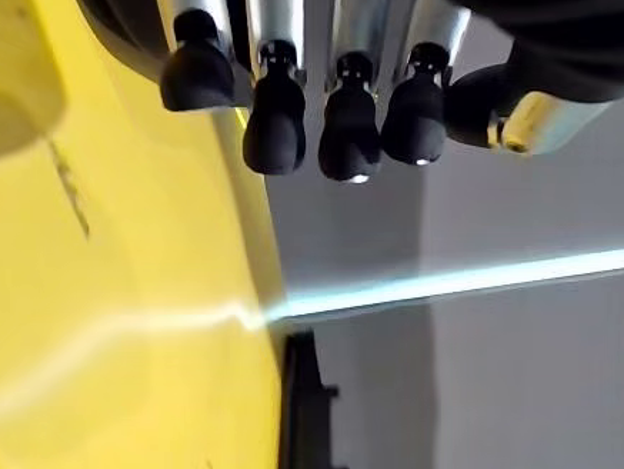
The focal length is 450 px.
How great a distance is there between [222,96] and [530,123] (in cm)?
6.5

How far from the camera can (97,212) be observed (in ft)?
0.498

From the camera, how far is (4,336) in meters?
0.102

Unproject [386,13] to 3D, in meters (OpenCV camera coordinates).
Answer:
(0.016, -0.048, 0.097)

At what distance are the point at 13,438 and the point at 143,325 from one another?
77 mm

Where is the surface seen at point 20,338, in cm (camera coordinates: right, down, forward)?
(-6.9, 2.4, 10.7)

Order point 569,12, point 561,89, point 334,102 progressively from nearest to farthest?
1. point 569,12
2. point 561,89
3. point 334,102

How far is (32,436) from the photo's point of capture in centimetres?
10.7

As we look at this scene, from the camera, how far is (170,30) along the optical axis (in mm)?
99

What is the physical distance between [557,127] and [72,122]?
13.7 centimetres

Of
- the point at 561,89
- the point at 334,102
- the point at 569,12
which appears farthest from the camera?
the point at 334,102

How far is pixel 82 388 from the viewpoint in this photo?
0.130 meters

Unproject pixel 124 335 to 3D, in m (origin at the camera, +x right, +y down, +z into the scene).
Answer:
(-0.066, 0.036, 0.160)

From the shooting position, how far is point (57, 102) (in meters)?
0.135

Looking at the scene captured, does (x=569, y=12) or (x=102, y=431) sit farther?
(x=102, y=431)

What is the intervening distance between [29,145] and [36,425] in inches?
2.79

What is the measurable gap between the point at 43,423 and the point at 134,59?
99 millimetres

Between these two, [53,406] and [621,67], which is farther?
[53,406]

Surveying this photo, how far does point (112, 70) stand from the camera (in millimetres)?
176

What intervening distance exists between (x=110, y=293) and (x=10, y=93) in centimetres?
6.9

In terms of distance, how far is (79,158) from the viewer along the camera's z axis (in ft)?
0.472

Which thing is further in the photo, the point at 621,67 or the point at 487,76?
the point at 487,76

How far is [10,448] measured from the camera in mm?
99
